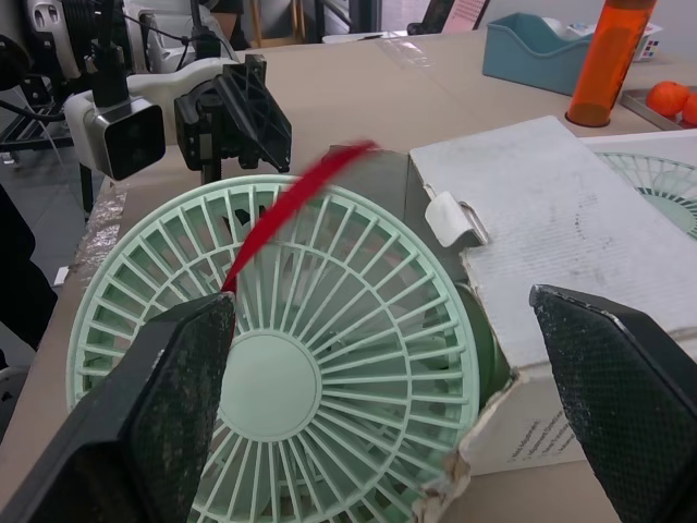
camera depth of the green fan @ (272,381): 13.2 centimeters
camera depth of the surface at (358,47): 67.7 centimeters
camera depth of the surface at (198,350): 7.7 centimeters
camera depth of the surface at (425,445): 12.9 centimeters
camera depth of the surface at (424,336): 13.5 centimeters
